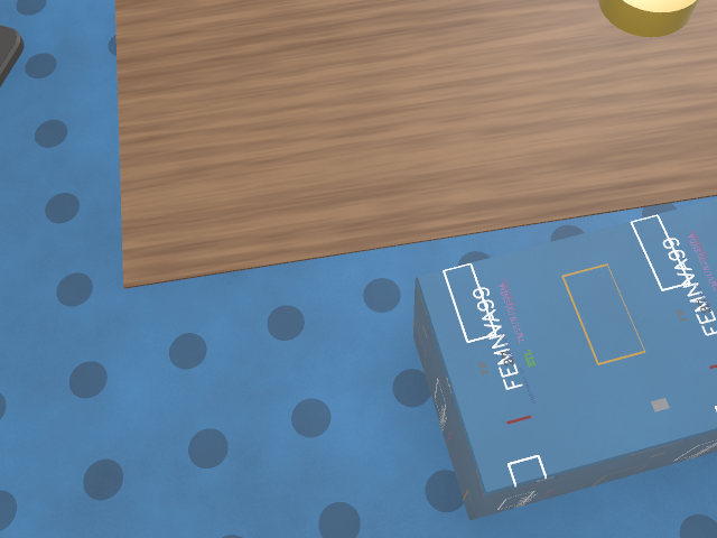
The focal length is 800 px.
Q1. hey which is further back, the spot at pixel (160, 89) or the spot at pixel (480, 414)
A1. The spot at pixel (160, 89).

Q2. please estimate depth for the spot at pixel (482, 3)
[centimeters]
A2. 44.9 centimeters.

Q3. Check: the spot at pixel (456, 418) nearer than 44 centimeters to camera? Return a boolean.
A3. True

